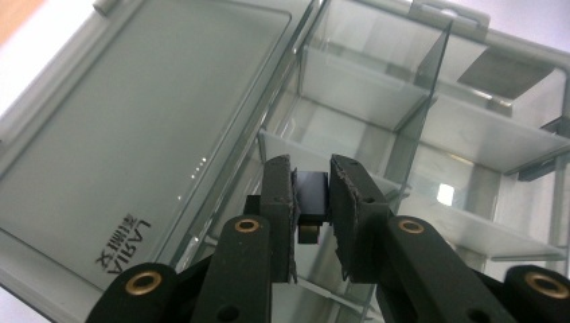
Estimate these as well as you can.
### State how much farther from the camera the point at (104, 237) is than the small dark rectangular block at pixel (311, 195). Answer in a sentence.
Depth-wise, the point at (104, 237) exceeds the small dark rectangular block at pixel (311, 195) by 5.7 cm.

### Which of these two is further from the camera: the point at (94, 276), the point at (336, 220)? Answer in a sentence.
Between the point at (94, 276) and the point at (336, 220), the greater distance from the camera belongs to the point at (94, 276).

### Does the point at (15, 14) lie beyond 40 cm of the camera?
No

### Determine the distance from the point at (109, 182) to the small dark rectangular block at pixel (311, 195). Answer in a sentence.
The real-world distance between the point at (109, 182) and the small dark rectangular block at pixel (311, 195) is approximately 12.4 cm.

### Does the gap between the lens and the point at (109, 182) exceed 8 cm?
Yes

